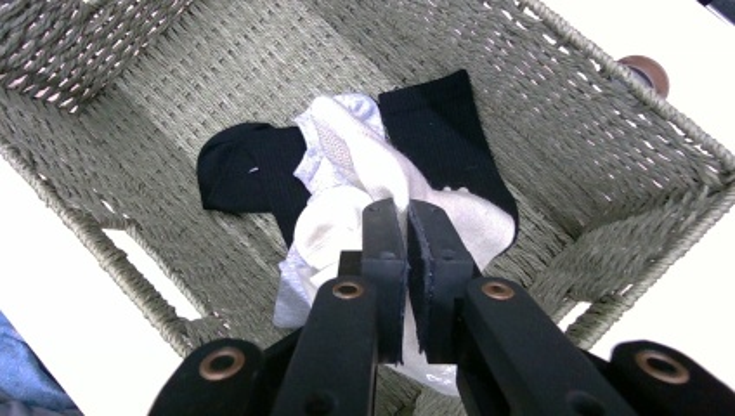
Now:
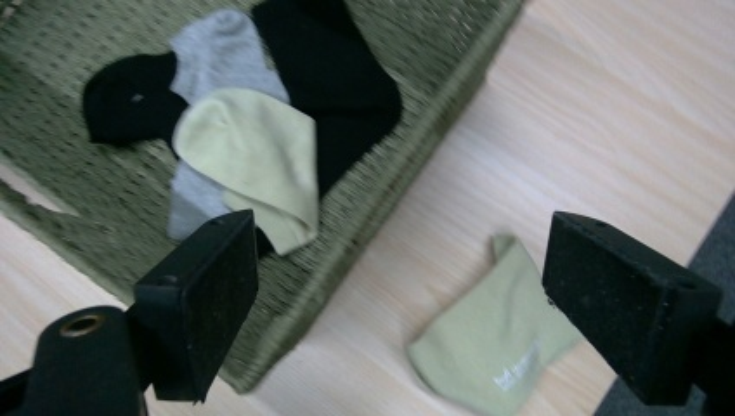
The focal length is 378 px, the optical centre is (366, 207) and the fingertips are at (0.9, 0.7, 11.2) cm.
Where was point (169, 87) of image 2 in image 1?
[289, 168]
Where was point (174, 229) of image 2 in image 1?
[278, 317]
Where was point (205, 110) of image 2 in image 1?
[332, 211]
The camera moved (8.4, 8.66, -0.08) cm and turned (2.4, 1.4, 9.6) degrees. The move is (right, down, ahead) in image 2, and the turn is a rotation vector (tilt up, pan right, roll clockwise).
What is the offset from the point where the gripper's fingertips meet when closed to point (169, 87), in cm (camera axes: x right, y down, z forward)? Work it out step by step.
Same point in image 1: (289, 168)
Lens distortion: small
With the camera's turn undone = (289, 168) rotated by (-2.4, -1.4, -9.6) degrees = (275, 198)
Parallax in y = 198 - 87 = 111 px
Pixels from centre = 198 - 207 = -9 px
Depth = (focal length × move down - pixels from centre × move ahead) / parallax = (378 × 8.66 - (-9) × (-0.08)) / 111 = (3273.48 - 0.72) / 111 = 3272.76 / 111 = 29.5 cm
Right of the camera ≈ -15.6 cm
Down from the camera ≈ -9.5 cm
From the fingertips = (right, down, depth) - fingertips = (-15.6, -9.5, 29.5) - (0.9, 0.7, 11.2) = (-16.5, -10.2, 18.3) cm
Is that point where the fingertips would close? no
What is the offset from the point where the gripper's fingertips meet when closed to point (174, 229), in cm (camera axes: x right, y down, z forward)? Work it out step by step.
Same point in image 1: (278, 317)
Lens distortion: small
With the camera's turn undone = (278, 317) rotated by (-2.4, -1.4, -9.6) degrees = (288, 349)
Parallax in y = 349 - 229 = 120 px
Pixels from centre = 349 - 207 = 142 px
Depth = (focal length × move down - pixels from centre × move ahead) / parallax = (378 × 8.66 - 142 × (-0.08)) / 120 = (3273.48 - (-11.36)) / 120 = 3284.84 / 120 = 27.4 cm
Right of the camera = (x - centre x) × depth / focal length = (174 - 366) × 27.4 / 378 = -13.9 cm
Down from the camera = (y - centre y) × depth / focal length = (229 - 207) × 27.4 / 378 = 1.6 cm
From the fingertips = (right, down, depth) - fingertips = (-13.9, 1.6, 27.4) - (0.9, 0.7, 11.2) = (-14.8, 0.9, 16.2) cm
Is that point where the fingertips would close? no
